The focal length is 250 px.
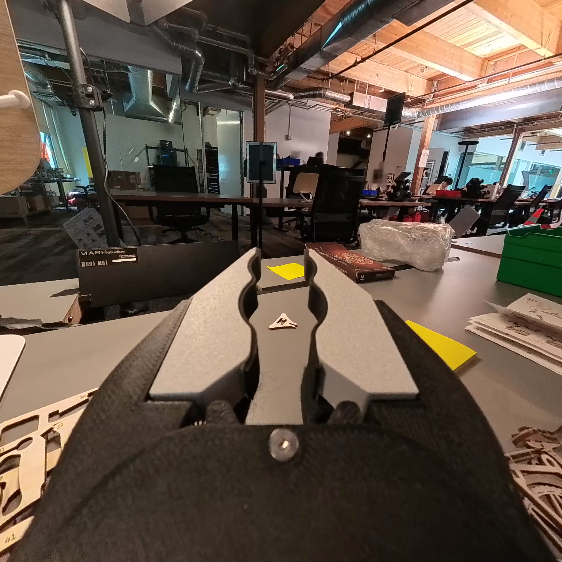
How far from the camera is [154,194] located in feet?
7.105

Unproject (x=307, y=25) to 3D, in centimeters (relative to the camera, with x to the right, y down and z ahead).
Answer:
(43.4, -409.2, 386.9)

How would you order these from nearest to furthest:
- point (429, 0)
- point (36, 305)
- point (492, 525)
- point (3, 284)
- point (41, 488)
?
point (492, 525), point (41, 488), point (36, 305), point (3, 284), point (429, 0)

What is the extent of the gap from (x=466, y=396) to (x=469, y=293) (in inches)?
18.32

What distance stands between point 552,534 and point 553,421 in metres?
0.140

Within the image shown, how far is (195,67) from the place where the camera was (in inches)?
158.57

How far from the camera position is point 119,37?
3.481 meters

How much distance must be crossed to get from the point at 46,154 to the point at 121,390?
7047 millimetres

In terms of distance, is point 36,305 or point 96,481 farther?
point 36,305

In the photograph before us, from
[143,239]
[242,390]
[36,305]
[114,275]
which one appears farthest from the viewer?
[143,239]

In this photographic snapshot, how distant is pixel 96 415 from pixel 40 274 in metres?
3.029

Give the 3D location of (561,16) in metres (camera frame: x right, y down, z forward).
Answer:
(4.339, -4.078, 3.618)

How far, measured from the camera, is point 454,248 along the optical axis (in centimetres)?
75.7

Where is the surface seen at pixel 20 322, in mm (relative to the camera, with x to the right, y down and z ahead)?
(-290, 46, 284)

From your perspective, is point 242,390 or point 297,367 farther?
point 297,367

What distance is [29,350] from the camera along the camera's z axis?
250 mm

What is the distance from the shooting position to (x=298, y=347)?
266 millimetres

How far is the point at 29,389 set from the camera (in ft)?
0.675

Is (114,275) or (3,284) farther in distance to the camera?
(3,284)

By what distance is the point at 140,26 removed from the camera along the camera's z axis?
3.365 meters

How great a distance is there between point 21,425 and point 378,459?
0.801 ft

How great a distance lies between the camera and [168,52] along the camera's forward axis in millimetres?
3758

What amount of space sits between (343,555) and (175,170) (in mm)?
3314
